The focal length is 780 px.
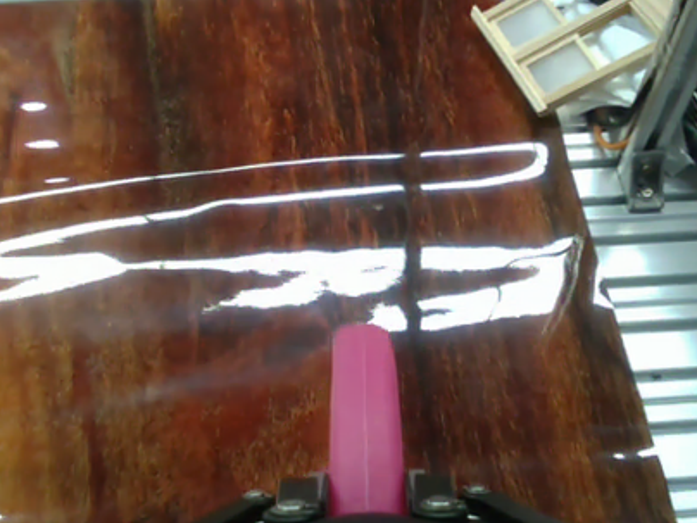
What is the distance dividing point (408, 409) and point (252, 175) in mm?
247

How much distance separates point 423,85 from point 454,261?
0.193 metres

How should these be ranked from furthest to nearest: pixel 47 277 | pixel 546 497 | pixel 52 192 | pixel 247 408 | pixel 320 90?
1. pixel 320 90
2. pixel 52 192
3. pixel 47 277
4. pixel 247 408
5. pixel 546 497

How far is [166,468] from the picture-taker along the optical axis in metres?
0.534

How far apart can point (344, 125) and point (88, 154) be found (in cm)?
22.2

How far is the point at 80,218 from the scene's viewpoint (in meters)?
0.647

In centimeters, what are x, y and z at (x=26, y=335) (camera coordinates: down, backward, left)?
(5.5, -59.0, 23.8)

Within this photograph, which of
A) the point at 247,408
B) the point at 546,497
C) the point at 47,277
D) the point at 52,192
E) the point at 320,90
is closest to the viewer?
the point at 546,497

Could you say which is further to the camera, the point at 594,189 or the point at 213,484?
the point at 594,189

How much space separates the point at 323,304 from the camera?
60.0 centimetres

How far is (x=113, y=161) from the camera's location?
0.679m

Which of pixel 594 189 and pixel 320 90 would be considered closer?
pixel 594 189

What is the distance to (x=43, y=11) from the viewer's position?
78.0 cm

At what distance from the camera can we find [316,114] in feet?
2.306

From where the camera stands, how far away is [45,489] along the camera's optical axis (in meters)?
0.528

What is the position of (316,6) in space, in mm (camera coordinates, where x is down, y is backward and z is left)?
(-253, -779, 31)

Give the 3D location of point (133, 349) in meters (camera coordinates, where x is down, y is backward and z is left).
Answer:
(0.065, -0.582, 0.158)

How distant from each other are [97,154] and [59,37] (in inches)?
6.15

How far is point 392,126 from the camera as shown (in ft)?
2.277

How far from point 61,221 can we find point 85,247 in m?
0.035

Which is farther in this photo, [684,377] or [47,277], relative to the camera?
[47,277]

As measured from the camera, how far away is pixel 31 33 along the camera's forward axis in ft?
2.506

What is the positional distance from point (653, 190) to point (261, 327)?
342 millimetres
